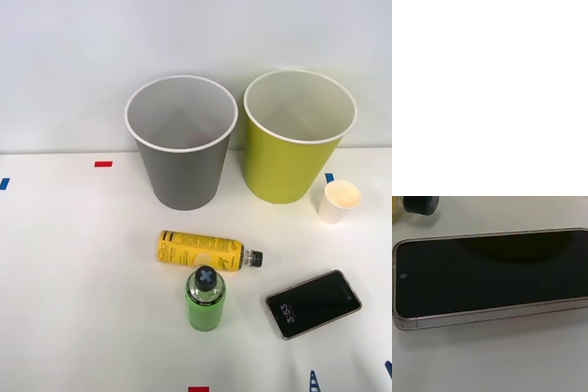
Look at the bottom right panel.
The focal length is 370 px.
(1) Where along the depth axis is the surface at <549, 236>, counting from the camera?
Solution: 11.5 inches.
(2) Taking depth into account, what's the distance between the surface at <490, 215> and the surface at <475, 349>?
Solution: 6.7 inches.
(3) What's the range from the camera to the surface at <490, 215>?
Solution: 15.0 inches.
